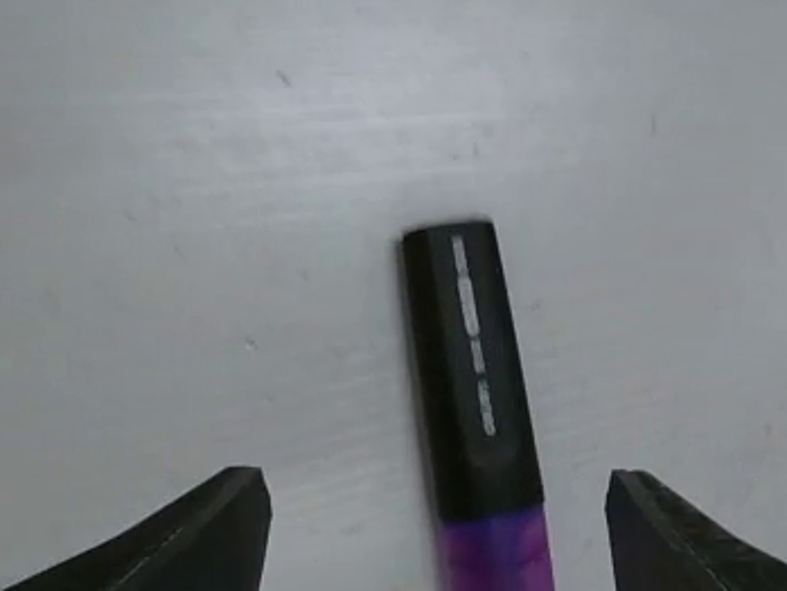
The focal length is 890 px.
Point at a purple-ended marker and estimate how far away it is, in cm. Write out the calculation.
Pixel: (465, 341)
Edges: (426, 438), (531, 423)
Size in the image = sqrt((531 - 426)**2 + (438 - 423)**2) = 106 px
Actual size ~ 2.6 cm
Distance from the camera = focal length * actual size / size in the image = 890 * 2.6 / 106 = 21.8 cm
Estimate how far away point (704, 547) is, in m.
0.103
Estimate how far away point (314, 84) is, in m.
0.210
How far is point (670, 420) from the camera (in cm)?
24.1
